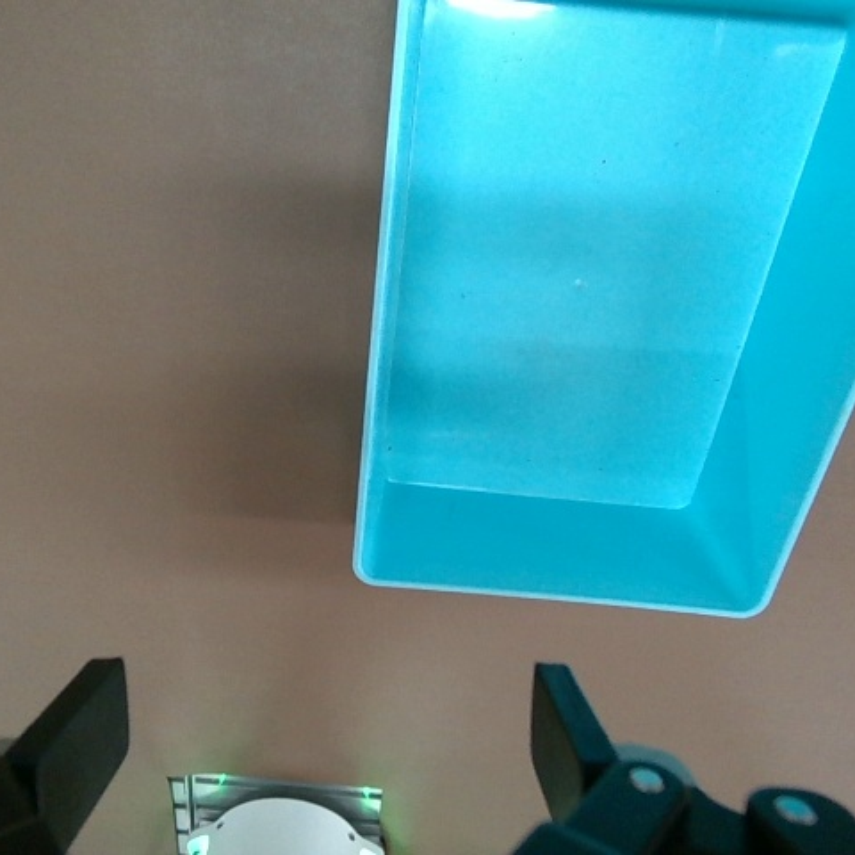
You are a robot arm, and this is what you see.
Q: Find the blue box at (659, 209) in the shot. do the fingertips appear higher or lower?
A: lower
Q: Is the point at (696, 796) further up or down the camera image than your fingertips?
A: down
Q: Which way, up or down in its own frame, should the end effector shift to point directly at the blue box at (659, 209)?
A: up
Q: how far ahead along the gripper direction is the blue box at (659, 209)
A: 9.8 in
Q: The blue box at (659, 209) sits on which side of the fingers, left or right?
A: right
